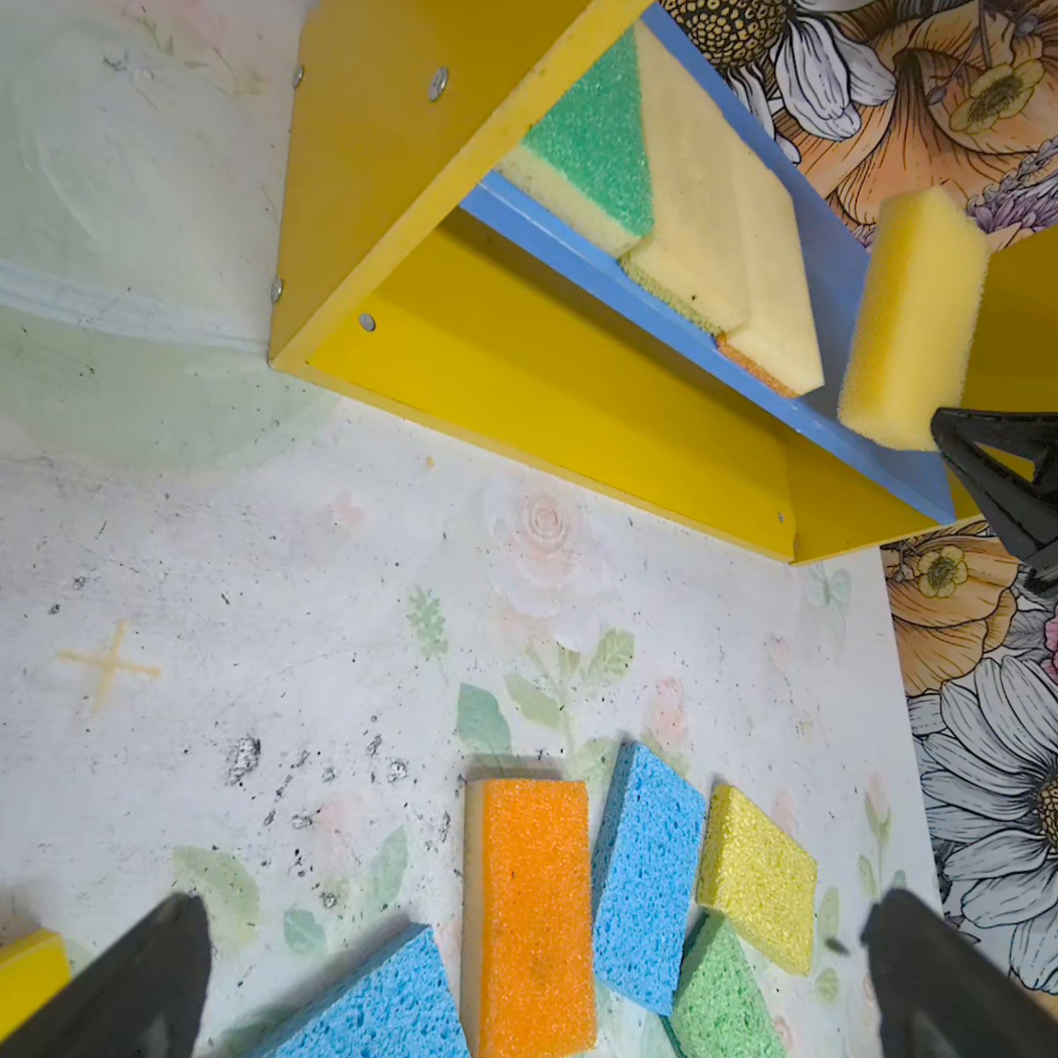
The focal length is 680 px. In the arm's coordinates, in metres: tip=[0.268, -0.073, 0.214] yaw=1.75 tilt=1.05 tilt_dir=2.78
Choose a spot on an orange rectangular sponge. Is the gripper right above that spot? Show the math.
Orange rectangular sponge: pixel (529, 855)
Spot straight below the gripper: (139, 882)
Offset right in the image ≈ 0.165 m
Offset up in the image ≈ 0.004 m
Image right, in the arm's axes = (cos(yaw), sin(yaw)) = (cos(1.75), sin(1.75)) = (-0.178, 0.984)
Image up, in the arm's axes = (-sin(yaw), cos(yaw)) = (-0.984, -0.178)
Move = offset right * image right + offset up * image up = 0.165 * (-0.178, 0.984) + 0.004 * (-0.984, -0.178) = (-0.033, 0.162) m
Target = tip + move = (0.268, -0.073) + (-0.033, 0.162) = (0.235, 0.089) m
Distance to move = sqrt((-0.033)^2 + 0.162^2) = 0.165 m
Lined up (within 0.02 m)? 0.165 >= 0.02, so no
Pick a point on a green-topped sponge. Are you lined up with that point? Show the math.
Green-topped sponge: pixel (576, 163)
Spot straight below the gripper: (139, 882)
Offset right in the image ≈ 0.055 m
Offset up in the image ≈ 0.213 m
Image right, in the arm's axes = (cos(yaw), sin(yaw)) = (cos(1.75), sin(1.75)) = (-0.178, 0.984)
Image up, in the arm's axes = (-sin(yaw), cos(yaw)) = (-0.984, -0.178)
Move = offset right * image right + offset up * image up = 0.055 * (-0.178, 0.984) + 0.213 * (-0.984, -0.178) = (-0.219, 0.016) m
Target = tip + move = (0.268, -0.073) + (-0.219, 0.016) = (0.049, -0.057) m
Distance to move = sqrt((-0.219)^2 + 0.016^2) = 0.220 m
Lined up (within 0.02 m)? 0.220 >= 0.02, so no
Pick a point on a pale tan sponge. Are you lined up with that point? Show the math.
Pale tan sponge: pixel (904, 381)
Spot straight below the gripper: (139, 882)
Offset right in the image ≈ 0.255 m
Offset up in the image ≈ 0.205 m
Image right, in the arm's axes = (cos(yaw), sin(yaw)) = (cos(1.75), sin(1.75)) = (-0.178, 0.984)
Image up, in the arm's axes = (-sin(yaw), cos(yaw)) = (-0.984, -0.178)
Move = offset right * image right + offset up * image up = 0.255 * (-0.178, 0.984) + 0.205 * (-0.984, -0.178) = (-0.247, 0.214) m
Target = tip + move = (0.268, -0.073) + (-0.247, 0.214) = (0.021, 0.141) m
Distance to move = sqrt((-0.247)^2 + 0.214^2) = 0.327 m
Lined up (within 0.02 m)? 0.327 >= 0.02, so no
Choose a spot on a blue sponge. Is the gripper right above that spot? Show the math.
Blue sponge: pixel (657, 809)
Spot straight below the gripper: (139, 882)
Offset right in the image ≈ 0.275 m
Offset up in the image ≈ 0.025 m
Image right, in the arm's axes = (cos(yaw), sin(yaw)) = (cos(1.75), sin(1.75)) = (-0.178, 0.984)
Image up, in the arm's axes = (-sin(yaw), cos(yaw)) = (-0.984, -0.178)
Move = offset right * image right + offset up * image up = 0.275 * (-0.178, 0.984) + 0.025 * (-0.984, -0.178) = (-0.074, 0.266) m
Target = tip + move = (0.268, -0.073) + (-0.074, 0.266) = (0.194, 0.193) m
Distance to move = sqrt((-0.074)^2 + 0.266^2) = 0.276 m
Lined up (within 0.02 m)? 0.276 >= 0.02, so no
